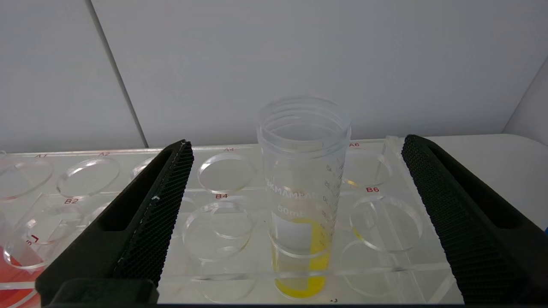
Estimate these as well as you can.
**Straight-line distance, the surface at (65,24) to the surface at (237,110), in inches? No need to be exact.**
6 in

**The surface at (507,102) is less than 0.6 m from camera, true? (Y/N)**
Y

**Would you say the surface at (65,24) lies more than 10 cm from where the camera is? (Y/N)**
Y

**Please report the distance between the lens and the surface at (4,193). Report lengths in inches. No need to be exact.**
6 in or so.

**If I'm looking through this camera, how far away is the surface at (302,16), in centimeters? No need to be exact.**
It's 23 cm away.

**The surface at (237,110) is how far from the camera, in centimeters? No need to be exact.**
I'd say 28 cm.

